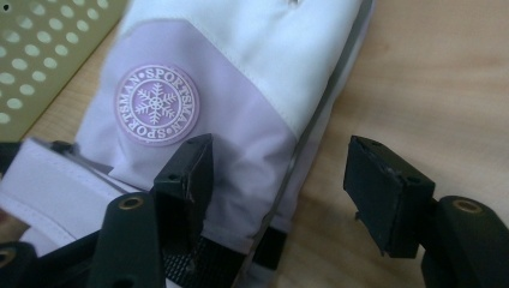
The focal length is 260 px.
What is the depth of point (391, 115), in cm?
13.1
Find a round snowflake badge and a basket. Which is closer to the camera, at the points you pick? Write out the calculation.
Round snowflake badge: pixel (156, 105), depth ≈ 9.5 cm
Basket: pixel (36, 54), depth ≈ 22.1 cm
Compare the depths: 9.5 < 22.1
Closer to the camera: round snowflake badge
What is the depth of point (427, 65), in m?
0.14
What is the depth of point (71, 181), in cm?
9.0
